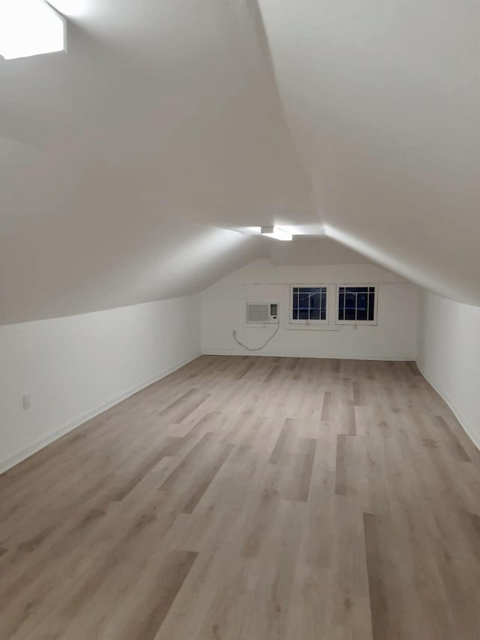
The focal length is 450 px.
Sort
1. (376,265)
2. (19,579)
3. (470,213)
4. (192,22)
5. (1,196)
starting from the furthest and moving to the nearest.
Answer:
(376,265)
(19,579)
(1,196)
(470,213)
(192,22)

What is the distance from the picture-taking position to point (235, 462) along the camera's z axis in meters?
3.86

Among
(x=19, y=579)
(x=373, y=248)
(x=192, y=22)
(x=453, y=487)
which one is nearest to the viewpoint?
(x=192, y=22)

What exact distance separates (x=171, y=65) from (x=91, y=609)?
92.7 inches

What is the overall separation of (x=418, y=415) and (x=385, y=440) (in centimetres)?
100

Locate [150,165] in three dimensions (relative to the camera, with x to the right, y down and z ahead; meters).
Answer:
(-0.44, -0.75, 2.21)

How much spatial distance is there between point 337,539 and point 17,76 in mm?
2786

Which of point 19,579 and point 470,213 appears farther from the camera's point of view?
point 19,579

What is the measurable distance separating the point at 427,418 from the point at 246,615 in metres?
3.54

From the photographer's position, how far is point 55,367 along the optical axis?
435 centimetres

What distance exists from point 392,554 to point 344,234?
2.94 metres

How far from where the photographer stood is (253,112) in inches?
65.4

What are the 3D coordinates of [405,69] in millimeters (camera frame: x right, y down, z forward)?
(286, -434, 783)

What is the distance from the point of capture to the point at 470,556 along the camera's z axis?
2.58 m

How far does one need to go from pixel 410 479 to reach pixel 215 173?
107 inches

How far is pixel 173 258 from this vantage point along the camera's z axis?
476cm

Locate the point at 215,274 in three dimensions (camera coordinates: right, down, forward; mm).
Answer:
(-410, -770, 7617)

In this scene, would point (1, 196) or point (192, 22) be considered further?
point (1, 196)

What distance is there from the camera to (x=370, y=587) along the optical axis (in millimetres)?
2330

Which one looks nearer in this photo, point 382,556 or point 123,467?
point 382,556

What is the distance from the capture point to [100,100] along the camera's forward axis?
150 cm

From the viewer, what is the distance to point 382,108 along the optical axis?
102cm

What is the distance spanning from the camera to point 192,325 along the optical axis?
27.7ft
